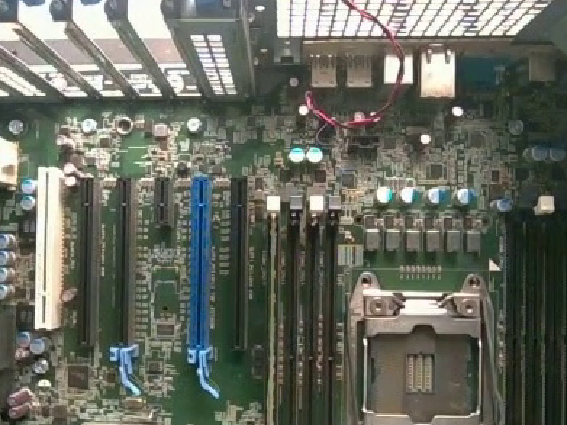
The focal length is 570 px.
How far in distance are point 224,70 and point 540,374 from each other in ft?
0.728

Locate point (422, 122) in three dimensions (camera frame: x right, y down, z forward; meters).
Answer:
(0.074, -0.048, 0.313)

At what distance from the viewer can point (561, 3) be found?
0.242 metres

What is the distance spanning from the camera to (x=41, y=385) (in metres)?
0.300

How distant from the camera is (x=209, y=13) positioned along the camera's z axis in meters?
0.204

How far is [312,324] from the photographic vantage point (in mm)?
302

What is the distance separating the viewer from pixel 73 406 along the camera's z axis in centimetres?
29.9

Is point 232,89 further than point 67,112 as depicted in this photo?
No

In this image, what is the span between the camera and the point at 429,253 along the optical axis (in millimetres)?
307

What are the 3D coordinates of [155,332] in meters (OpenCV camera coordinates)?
(-0.069, 0.065, 0.303)

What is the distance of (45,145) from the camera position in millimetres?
310

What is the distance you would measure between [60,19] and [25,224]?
0.137 metres

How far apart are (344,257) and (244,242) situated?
0.054m

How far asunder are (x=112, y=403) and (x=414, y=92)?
0.754ft

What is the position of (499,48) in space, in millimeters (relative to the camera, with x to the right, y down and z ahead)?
(105, -80, 291)

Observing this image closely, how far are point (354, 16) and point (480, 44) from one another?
0.070 m

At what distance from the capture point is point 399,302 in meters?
0.300

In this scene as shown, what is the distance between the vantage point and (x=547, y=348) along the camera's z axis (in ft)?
0.991

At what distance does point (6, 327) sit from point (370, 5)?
0.241 metres
